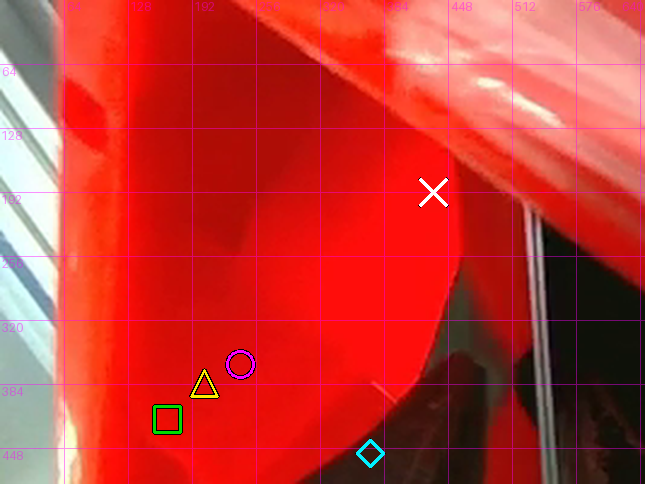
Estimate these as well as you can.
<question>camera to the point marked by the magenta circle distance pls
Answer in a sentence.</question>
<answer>The point marked by the magenta circle has a depth from the camera of 19.0 cm.</answer>
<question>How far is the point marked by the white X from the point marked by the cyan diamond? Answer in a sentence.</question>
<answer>Going straight from the point marked by the white X to the point marked by the cyan diamond covers 9.7 cm.</answer>
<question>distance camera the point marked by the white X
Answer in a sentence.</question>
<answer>The distance between the lens and the point marked by the white X is 19.8 cm.</answer>
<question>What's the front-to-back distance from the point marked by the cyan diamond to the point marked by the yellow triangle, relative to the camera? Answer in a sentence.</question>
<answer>Seen from the camera, the point marked by the yellow triangle lies further off than the point marked by the cyan diamond by about 7.6 cm.</answer>
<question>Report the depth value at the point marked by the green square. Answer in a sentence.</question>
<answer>The depth of the point marked by the green square is 18.2 cm.</answer>
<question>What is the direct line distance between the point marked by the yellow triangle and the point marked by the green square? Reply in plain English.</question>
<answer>Straight-line distance, the point marked by the yellow triangle to the point marked by the green square: 0.8 cm.</answer>
